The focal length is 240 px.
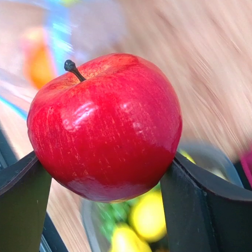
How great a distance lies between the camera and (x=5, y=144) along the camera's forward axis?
0.44 m

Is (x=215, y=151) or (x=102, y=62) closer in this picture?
(x=102, y=62)

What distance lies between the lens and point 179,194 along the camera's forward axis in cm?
10.3

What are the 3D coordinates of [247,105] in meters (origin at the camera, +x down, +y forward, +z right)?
(-0.038, 0.450, 0.219)

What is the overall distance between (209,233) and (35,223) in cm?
7.8

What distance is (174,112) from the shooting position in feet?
0.36

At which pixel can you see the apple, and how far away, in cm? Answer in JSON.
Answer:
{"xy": [107, 127], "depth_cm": 9.2}

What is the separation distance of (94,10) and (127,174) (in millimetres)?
413

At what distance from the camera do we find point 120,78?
9.9 cm

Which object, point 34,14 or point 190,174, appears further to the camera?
point 34,14

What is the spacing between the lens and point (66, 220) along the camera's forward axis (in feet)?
1.46

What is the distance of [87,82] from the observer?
0.10 meters

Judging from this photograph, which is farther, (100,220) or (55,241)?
(55,241)

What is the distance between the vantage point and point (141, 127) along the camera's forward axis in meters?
0.10

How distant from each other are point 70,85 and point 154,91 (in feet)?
0.13

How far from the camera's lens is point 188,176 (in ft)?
0.31

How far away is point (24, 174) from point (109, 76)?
5.5 cm

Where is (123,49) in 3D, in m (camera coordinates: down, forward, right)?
(-0.141, 0.438, -0.005)
